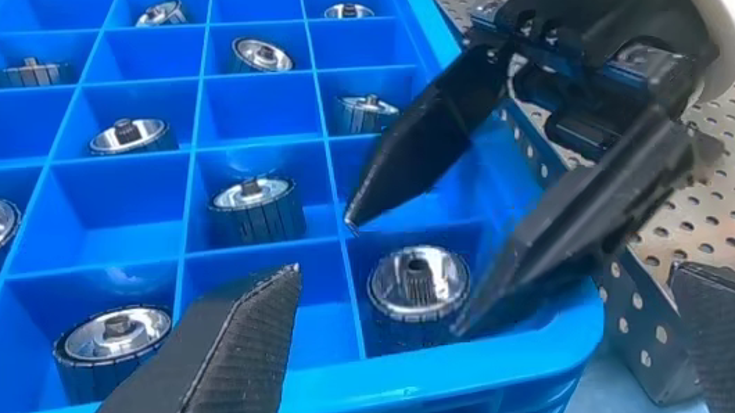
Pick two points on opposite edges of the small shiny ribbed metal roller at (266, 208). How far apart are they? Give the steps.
Physical size: about 3.4 cm
Endpoints: (211, 216), (301, 204)
Size in the image = sqrt((301 - 211)^2 + (216 - 204)^2) = 91 px
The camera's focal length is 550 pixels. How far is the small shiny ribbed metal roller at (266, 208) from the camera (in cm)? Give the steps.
Distance = focal length * physical size / size in the image = 550 * 3.4 / 91 = 20.5 cm
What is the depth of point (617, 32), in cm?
14.2
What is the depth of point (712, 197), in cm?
29.0
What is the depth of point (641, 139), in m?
0.136
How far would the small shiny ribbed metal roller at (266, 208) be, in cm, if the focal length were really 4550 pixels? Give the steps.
Distance = focal length * physical size / size in the image = 4550 * 3.4 / 91 = 170.0 cm
